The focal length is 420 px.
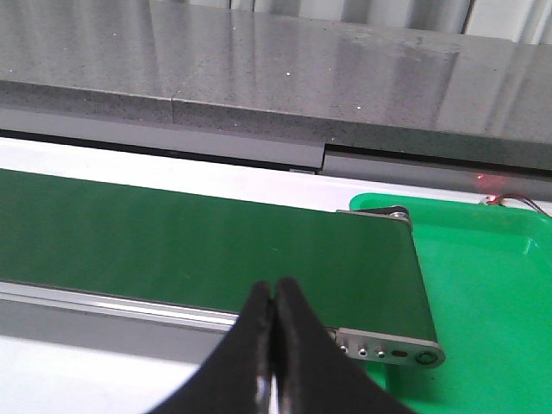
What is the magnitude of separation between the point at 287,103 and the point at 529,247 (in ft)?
1.213

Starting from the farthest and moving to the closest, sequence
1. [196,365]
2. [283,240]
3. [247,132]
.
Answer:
[247,132]
[283,240]
[196,365]

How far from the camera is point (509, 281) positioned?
481 millimetres

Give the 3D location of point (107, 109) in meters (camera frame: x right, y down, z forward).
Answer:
(-0.240, -0.126, 0.618)

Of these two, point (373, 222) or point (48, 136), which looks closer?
point (373, 222)

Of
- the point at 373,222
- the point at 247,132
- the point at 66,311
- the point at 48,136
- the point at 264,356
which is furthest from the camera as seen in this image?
the point at 48,136

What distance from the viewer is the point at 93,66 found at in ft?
2.213

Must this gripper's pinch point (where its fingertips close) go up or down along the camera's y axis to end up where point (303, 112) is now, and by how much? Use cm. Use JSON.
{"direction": "up", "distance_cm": 15.1}

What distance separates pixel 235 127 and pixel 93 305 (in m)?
0.344

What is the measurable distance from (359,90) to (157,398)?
0.540m

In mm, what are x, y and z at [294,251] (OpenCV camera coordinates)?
(20, 50, 392)

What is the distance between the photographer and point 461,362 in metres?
0.386

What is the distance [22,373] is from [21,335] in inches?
1.53

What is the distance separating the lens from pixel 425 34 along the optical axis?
3.485 feet

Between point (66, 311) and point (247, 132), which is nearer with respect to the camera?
point (66, 311)

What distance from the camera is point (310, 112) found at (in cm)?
60.1

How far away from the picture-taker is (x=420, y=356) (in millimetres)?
318

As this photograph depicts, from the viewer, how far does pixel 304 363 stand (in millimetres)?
73

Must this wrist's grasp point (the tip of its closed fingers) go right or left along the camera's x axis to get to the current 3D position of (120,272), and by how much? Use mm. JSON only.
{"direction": "left", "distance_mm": 130}

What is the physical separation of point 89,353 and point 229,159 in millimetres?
354

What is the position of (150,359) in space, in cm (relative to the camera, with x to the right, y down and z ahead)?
(-10.6, 14.0, 36.9)

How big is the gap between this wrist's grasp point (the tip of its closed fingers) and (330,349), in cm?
4.0

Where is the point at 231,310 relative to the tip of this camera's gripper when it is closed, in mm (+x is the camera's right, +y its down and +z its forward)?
(-35, 56, 213)

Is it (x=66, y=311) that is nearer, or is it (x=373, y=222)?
(x=66, y=311)

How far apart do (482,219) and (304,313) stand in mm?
518

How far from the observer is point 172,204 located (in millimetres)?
437

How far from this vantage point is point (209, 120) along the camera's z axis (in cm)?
60.9
